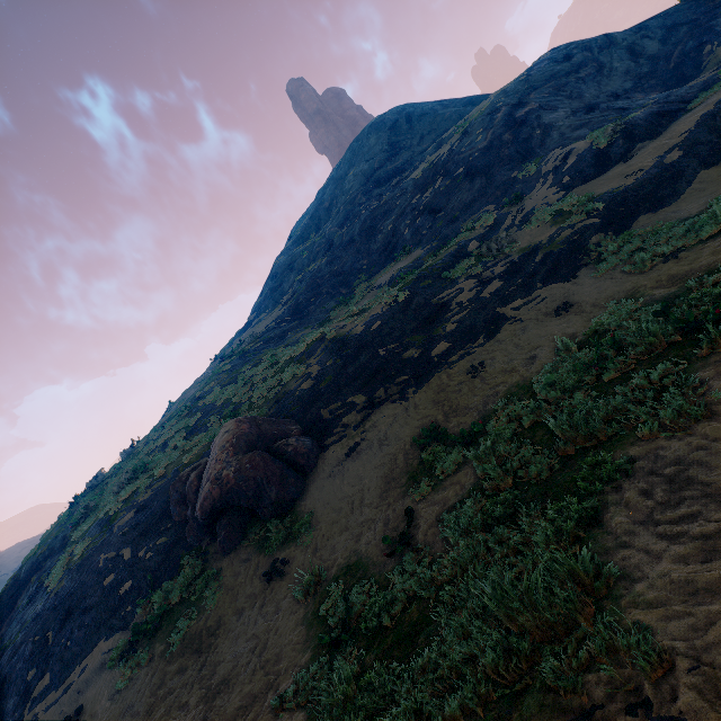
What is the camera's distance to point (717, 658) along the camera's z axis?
65.5 inches

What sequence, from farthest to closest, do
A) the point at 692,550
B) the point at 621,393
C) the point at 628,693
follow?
1. the point at 621,393
2. the point at 692,550
3. the point at 628,693

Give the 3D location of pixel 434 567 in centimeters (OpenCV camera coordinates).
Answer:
(90, 251, 438)

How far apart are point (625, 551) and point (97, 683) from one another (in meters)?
12.3

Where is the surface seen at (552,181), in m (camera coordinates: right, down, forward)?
(8.33, -7.75, 15.64)

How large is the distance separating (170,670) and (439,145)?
35.0 metres

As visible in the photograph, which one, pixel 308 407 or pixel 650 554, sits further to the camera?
pixel 308 407

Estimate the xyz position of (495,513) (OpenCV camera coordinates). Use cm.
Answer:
(168, 190, 449)

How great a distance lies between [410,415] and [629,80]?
25.3m

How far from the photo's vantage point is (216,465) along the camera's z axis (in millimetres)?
10680

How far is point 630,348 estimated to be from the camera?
18.7 ft

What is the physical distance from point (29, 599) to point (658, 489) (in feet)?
73.4

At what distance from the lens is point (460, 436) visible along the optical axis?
7516mm

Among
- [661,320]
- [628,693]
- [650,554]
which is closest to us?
[628,693]

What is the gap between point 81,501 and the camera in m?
20.3

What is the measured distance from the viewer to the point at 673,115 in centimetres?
1415

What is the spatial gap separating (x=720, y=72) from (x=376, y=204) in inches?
796

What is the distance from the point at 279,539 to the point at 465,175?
21094mm

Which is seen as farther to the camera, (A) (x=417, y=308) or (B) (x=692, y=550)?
(A) (x=417, y=308)

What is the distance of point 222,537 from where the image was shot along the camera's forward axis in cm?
1009

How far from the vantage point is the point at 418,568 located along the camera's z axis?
4.67m

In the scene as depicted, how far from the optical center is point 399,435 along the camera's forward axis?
30.7ft

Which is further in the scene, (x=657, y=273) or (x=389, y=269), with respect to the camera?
(x=389, y=269)
